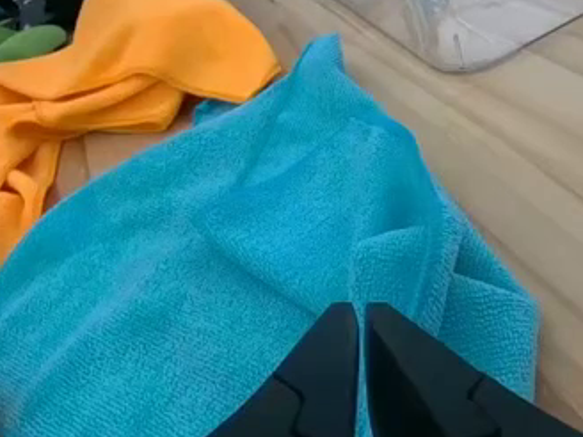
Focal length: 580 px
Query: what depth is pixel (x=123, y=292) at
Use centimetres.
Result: I'd say 28.4 cm.
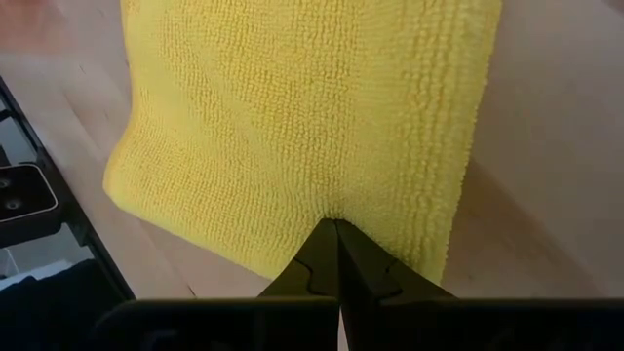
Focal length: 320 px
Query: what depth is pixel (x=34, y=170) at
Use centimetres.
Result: I'd say 22.1 cm.
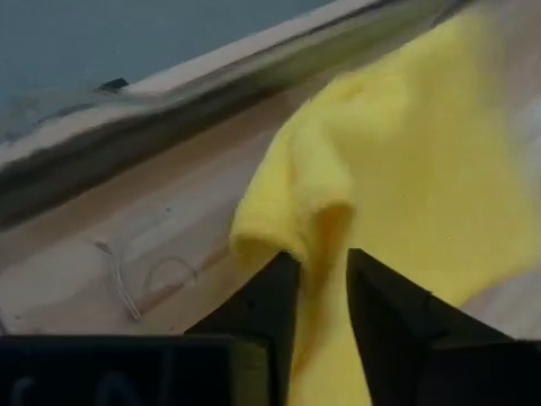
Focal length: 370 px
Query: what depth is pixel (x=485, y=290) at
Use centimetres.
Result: I'd say 21.7 cm.
